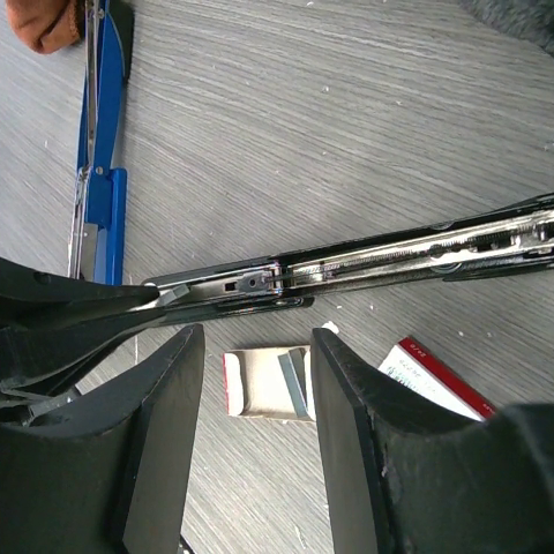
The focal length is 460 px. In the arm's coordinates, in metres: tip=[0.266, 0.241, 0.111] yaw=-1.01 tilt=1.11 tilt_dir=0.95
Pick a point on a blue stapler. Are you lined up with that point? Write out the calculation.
Blue stapler: at (98, 222)
Where the gripper would land if it went straight down: (380, 332)
Gap right in the picture ≈ -0.221 m
Gap up in the picture ≈ 0.086 m
Picture right, in the arm's axes = (cos(yaw), sin(yaw)) = (cos(-1.01), sin(-1.01)) = (0.532, -0.847)
Picture up, in the arm's axes = (-sin(yaw), cos(yaw)) = (0.847, 0.532)
Move = gap right × picture right + gap up × picture up = -0.221 × (0.532, -0.847) + 0.086 × (0.847, 0.532) = (-0.045, 0.233) m
Target = tip + move = (0.266, 0.241) + (-0.045, 0.233) = (0.221, 0.474) m
Distance to move = √((-0.045)² + 0.233²) = 0.237 m
Lined up (within 0.02 m)? 0.237 ≥ 0.02, so no
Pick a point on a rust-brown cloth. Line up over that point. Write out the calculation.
Rust-brown cloth: at (46, 23)
Where the gripper would land if it went straight down: (380, 332)
Gap right in the picture ≈ -0.279 m
Gap up in the picture ≈ 0.267 m
Picture right, in the arm's axes = (cos(yaw), sin(yaw)) = (cos(-1.01), sin(-1.01)) = (0.532, -0.847)
Picture up, in the arm's axes = (-sin(yaw), cos(yaw)) = (0.847, 0.532)
Move = gap right × picture right + gap up × picture up = -0.279 × (0.532, -0.847) + 0.267 × (0.847, 0.532) = (0.078, 0.378) m
Target = tip + move = (0.266, 0.241) + (0.078, 0.378) = (0.344, 0.619) m
Distance to move = √(0.078² + 0.378²) = 0.386 m
Lined up before moving (within 0.02 m)? 0.386 ≥ 0.02, so no
